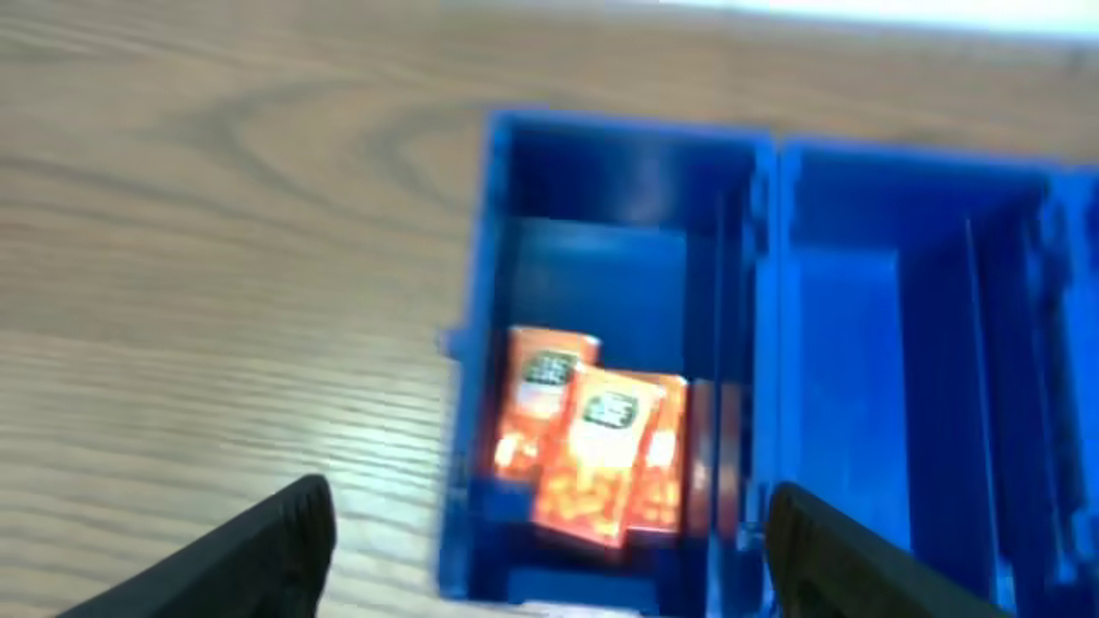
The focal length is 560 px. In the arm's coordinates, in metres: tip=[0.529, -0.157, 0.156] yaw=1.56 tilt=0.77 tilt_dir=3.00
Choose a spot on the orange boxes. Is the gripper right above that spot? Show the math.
Orange boxes: pixel (593, 450)
Going straight down, the gripper lands at: (516, 494)
Offset right in the picture ~ 0.028 m
Offset up in the picture ~ 0.017 m
Picture right, in the arm's axes = (cos(yaw), sin(yaw)) = (cos(1.56), sin(1.56)) = (0.011, 1.000)
Picture up, in the arm's axes = (-sin(yaw), cos(yaw)) = (-1.000, 0.011)
Move = offset right * picture right + offset up * picture up = 0.028 * (0.011, 1.000) + 0.017 * (-1.000, 0.011) = (-0.017, 0.028) m
Goal = tip + move = (0.529, -0.157) + (-0.017, 0.028) = (0.512, -0.129) m
Distance to move = sqrt((-0.017)**2 + 0.028**2) = 0.033 m
Lined up (within 0.02 m)? 0.033 >= 0.02, so no
